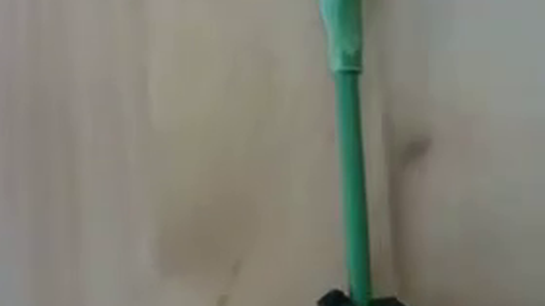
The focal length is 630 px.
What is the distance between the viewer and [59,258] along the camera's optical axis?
3.71 inches

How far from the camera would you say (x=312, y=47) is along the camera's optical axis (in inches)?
3.64

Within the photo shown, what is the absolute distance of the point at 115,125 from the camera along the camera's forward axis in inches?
3.77

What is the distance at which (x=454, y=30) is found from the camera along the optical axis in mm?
86

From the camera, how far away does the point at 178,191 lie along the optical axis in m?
0.09

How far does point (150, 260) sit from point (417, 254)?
0.04m

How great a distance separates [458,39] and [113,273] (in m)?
0.06

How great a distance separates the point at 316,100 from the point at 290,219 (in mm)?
17

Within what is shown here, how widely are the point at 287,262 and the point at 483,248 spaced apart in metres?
0.03

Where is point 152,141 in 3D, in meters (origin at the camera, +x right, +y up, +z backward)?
(-0.017, 0.001, -0.094)

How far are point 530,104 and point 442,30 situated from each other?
1.6 cm

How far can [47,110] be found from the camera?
9.9 cm

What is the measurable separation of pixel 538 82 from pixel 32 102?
0.242 feet

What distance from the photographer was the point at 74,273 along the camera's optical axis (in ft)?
0.31

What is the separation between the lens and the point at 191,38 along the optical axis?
9.5 cm

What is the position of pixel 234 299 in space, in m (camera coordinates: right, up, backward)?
(-0.005, -0.020, -0.087)

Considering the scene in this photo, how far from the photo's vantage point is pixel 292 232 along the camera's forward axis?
0.09 metres

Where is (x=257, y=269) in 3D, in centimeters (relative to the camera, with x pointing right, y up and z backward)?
(-0.2, -1.6, -8.7)
